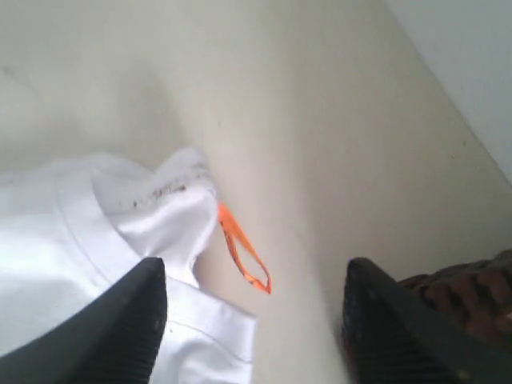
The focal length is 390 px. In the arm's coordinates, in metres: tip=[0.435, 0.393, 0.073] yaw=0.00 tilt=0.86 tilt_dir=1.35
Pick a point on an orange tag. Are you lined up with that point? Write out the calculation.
Orange tag: pixel (232, 230)
Going straight down, the gripper lands at: (204, 318)
Offset right in the picture ≈ 0.016 m
Offset up in the picture ≈ 0.054 m
Picture right, in the arm's axes = (cos(yaw), sin(yaw)) = (cos(0.00), sin(0.00)) = (1.000, 0.000)
Picture up, in the arm's axes = (-sin(yaw), cos(yaw)) = (0.000, 1.000)
Move = offset right * picture right + offset up * picture up = 0.016 * (1.000, 0.000) + 0.054 * (0.000, 1.000) = (0.016, 0.054) m
Target = tip + move = (0.435, 0.393) + (0.016, 0.054) = (0.451, 0.447) m
Length of the move = sqrt(0.016^2 + 0.054^2) = 0.056 m
Lined up (within 0.02 m)? 0.056 >= 0.02, so no
